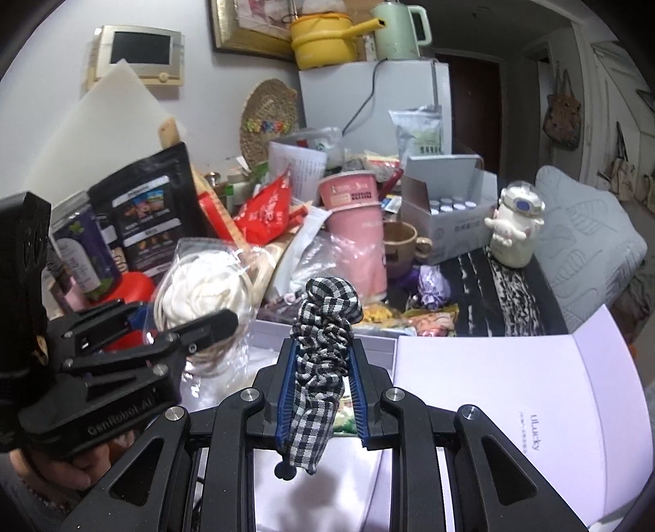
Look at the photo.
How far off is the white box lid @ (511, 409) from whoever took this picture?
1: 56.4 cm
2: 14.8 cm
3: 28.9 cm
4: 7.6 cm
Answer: 2
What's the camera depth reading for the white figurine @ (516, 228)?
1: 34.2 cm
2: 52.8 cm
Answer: 1
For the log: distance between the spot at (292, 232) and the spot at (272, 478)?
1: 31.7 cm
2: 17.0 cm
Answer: 1
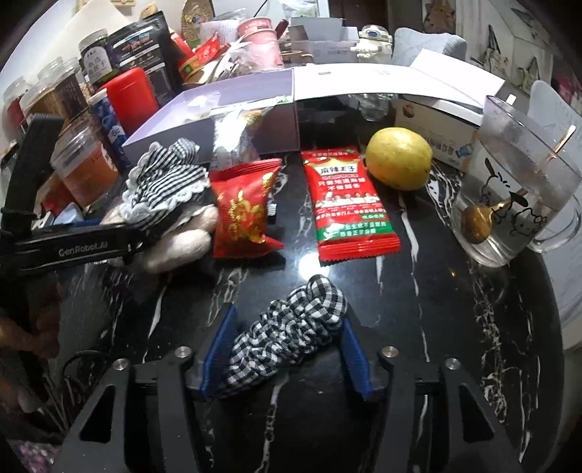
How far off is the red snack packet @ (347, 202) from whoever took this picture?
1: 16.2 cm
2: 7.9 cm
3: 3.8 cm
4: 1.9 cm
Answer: 1
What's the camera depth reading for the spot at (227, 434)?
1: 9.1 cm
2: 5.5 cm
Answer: 1
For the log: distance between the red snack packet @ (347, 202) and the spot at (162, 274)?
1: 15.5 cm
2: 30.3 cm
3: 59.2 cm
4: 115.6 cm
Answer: 1
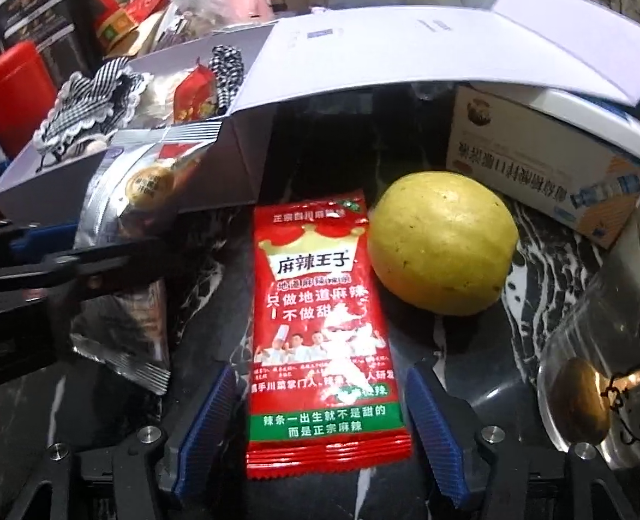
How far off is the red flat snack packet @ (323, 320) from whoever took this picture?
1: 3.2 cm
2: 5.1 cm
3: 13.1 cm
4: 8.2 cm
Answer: 3
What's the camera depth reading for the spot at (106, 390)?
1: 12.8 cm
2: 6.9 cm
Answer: 1
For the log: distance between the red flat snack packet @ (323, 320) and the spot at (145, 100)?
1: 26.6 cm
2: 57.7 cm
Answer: 1
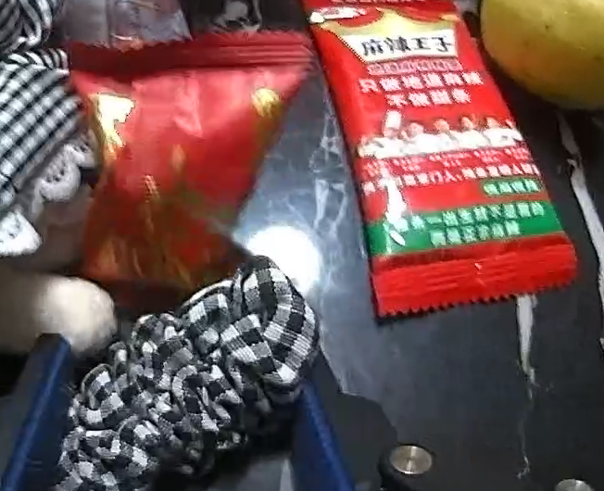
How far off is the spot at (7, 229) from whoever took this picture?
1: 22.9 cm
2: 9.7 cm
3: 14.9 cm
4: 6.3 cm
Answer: 2
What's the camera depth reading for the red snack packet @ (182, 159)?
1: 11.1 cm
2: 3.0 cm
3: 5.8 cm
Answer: 1
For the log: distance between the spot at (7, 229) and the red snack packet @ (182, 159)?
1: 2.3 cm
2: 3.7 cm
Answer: 2
